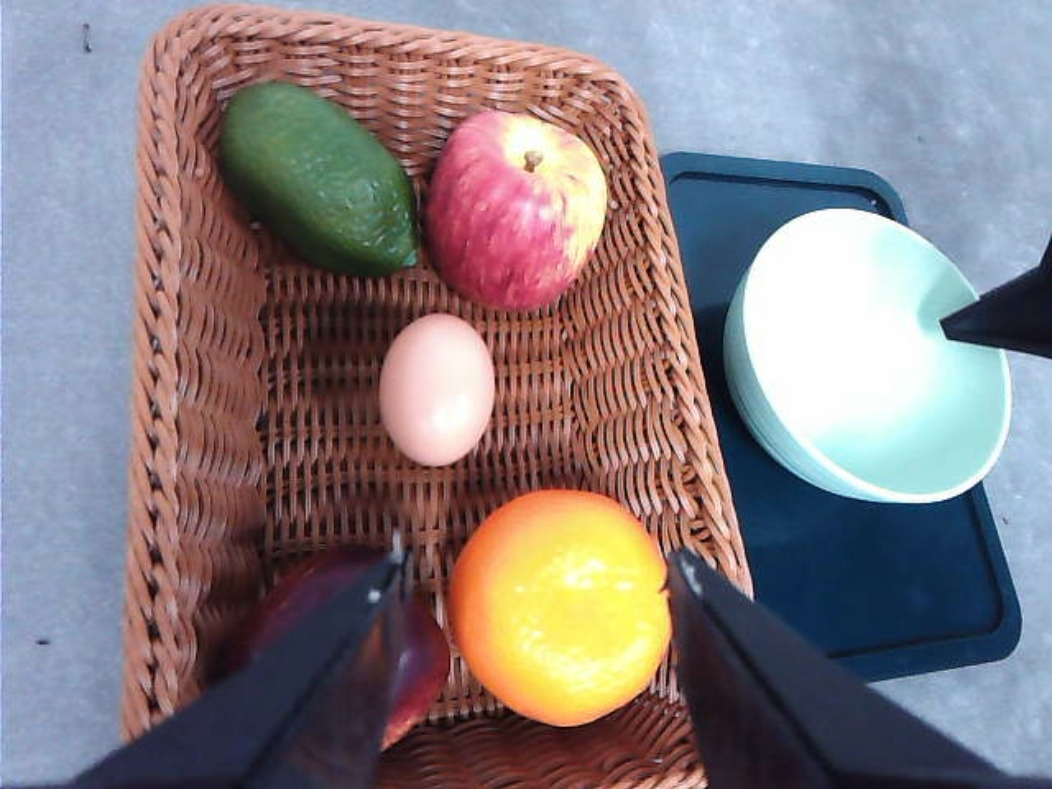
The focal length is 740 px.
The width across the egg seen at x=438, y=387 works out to 4.3 centimetres.
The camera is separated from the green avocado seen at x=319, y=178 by 27.0 centimetres.
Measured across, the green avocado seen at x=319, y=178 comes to 5.3 centimetres.
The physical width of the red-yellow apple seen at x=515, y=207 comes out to 6.8 centimetres.
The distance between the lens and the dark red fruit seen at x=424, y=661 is 22.6 centimetres.
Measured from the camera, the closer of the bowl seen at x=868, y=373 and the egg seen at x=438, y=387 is the egg.
